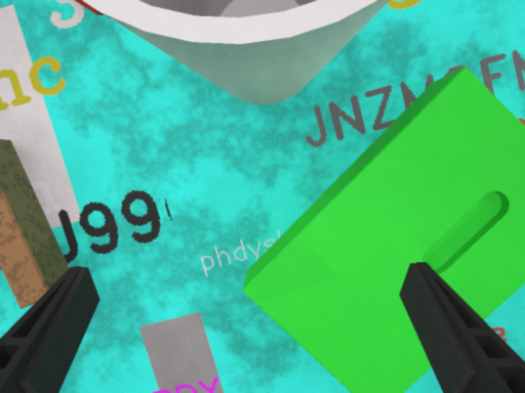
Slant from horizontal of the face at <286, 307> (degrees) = 0
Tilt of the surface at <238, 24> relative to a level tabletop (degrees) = 0
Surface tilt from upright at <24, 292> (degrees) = 90
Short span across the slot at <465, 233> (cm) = 1.0
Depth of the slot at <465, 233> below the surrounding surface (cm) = 0.4
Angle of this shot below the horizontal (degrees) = 84
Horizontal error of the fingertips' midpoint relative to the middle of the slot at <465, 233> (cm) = 7.5
